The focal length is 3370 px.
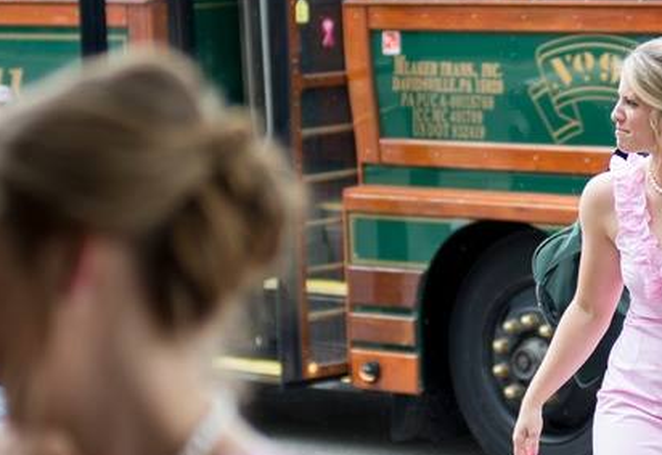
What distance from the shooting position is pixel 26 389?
8.83ft

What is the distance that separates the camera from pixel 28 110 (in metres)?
2.71

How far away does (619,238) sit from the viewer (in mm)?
7324

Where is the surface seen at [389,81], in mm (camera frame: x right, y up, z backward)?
(221, 550, -12677)

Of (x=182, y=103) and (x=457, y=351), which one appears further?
(x=457, y=351)

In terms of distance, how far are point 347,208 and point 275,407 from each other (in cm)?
213

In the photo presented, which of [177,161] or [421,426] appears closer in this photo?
[177,161]

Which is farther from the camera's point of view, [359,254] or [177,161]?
[359,254]

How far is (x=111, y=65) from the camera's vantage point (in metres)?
2.81

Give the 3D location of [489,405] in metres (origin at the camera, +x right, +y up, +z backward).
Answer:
(0.58, -0.65, -12.32)

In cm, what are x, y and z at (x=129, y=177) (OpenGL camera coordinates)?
(-16, 4, -264)

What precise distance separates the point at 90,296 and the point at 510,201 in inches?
374

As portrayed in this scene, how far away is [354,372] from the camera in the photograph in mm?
12881

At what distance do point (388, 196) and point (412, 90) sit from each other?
0.41 metres

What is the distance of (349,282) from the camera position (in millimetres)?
12833

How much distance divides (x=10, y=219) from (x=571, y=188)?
9.34m

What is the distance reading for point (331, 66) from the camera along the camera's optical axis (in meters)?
12.9

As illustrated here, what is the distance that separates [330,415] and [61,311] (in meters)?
11.7

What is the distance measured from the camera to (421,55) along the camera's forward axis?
12.5 metres

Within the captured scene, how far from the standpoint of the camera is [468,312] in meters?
12.4

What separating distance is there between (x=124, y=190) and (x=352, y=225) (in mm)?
10172
